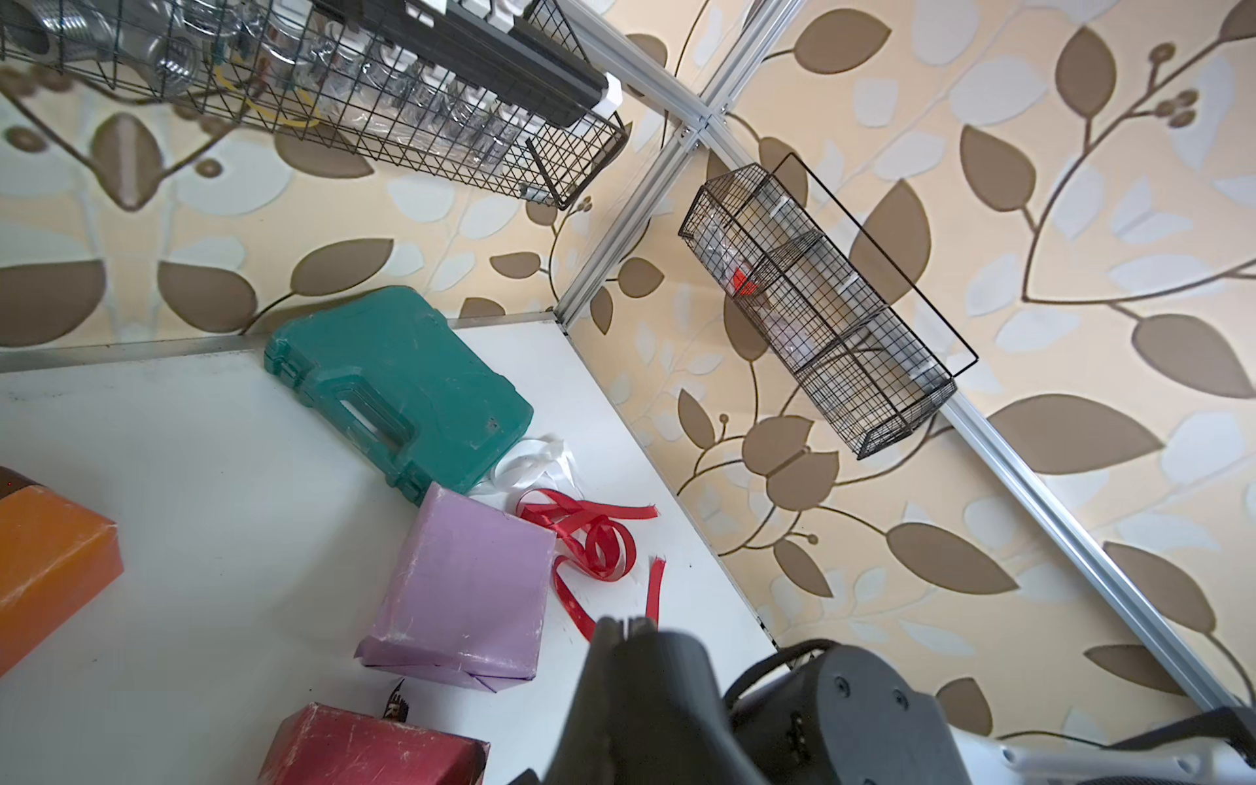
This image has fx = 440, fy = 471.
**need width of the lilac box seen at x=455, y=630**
0.137m.

